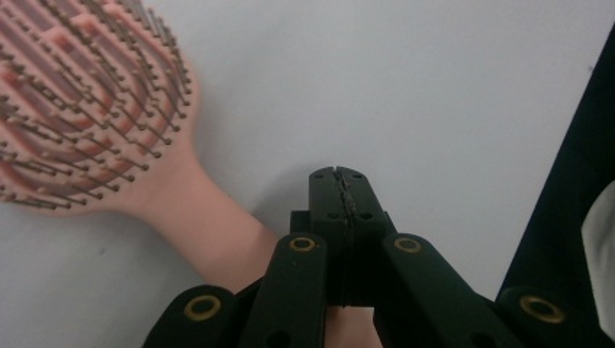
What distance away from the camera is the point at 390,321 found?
0.222 ft

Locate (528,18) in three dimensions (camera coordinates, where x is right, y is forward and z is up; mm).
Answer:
(108, 153, 77)

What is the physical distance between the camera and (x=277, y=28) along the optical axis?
0.434 feet

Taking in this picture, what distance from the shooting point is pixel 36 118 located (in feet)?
0.254

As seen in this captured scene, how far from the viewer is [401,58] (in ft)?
0.453

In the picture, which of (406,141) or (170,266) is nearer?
(170,266)

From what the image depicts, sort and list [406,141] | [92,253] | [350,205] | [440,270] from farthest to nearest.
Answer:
[406,141]
[92,253]
[350,205]
[440,270]

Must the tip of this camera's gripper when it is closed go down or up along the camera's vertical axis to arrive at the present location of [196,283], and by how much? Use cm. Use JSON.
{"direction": "down", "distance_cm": 2.5}

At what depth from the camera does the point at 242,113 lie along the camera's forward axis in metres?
0.123

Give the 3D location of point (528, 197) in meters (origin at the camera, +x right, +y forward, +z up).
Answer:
(0.095, 0.134, -0.010)

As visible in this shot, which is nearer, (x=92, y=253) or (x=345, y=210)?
(x=345, y=210)

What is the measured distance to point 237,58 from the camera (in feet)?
0.417

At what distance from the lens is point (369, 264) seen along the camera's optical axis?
7.9 cm

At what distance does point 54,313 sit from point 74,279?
1.2 cm

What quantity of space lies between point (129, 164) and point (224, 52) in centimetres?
6.5

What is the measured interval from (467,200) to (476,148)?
24mm

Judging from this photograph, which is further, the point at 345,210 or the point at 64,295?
the point at 64,295

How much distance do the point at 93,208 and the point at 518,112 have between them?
0.561ft

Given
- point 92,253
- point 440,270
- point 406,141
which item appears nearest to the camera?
point 440,270

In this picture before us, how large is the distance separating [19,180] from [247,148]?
0.215 ft

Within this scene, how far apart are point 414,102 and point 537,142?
6.0cm

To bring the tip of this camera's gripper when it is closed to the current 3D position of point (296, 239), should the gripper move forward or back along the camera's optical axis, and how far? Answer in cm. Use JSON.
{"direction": "back", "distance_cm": 4.1}

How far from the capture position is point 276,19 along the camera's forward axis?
0.133 m

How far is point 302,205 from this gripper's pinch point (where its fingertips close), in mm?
13

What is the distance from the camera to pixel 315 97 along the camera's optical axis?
12.9cm

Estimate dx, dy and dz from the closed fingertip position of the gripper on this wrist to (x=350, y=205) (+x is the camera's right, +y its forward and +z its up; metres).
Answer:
(0.002, -0.030, -0.001)

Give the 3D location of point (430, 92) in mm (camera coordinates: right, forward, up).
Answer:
(53, 137, 36)
